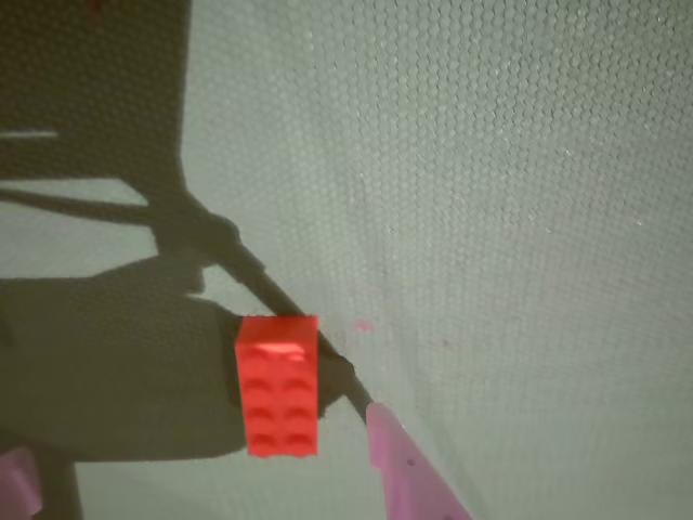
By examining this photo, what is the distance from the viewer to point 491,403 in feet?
0.314

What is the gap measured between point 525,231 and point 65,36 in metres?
0.090

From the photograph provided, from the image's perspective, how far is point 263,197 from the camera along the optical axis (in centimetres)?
7.3

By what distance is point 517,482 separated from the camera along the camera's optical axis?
0.109 m

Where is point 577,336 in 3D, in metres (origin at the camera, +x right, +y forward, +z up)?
(0.061, 0.087, -0.012)

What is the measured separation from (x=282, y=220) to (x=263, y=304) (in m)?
0.020

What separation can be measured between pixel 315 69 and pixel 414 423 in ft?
0.277

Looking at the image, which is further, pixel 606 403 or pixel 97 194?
pixel 606 403

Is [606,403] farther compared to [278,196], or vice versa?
[606,403]

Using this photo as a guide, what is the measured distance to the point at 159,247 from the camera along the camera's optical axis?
0.077 meters

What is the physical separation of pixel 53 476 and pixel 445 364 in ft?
0.366

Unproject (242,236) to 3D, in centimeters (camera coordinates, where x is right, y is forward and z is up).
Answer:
(-1.5, 7.6, 1.0)

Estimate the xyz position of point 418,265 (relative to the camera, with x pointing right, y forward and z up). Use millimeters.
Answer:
(22, 80, 4)

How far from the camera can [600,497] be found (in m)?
0.112

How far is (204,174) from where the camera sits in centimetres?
7.1

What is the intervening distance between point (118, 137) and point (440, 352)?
3.17 inches

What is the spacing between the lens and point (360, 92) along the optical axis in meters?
0.066

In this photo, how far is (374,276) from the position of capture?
80mm

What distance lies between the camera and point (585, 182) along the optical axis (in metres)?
0.073

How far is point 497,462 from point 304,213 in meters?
0.088

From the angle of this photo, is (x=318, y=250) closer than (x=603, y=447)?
Yes
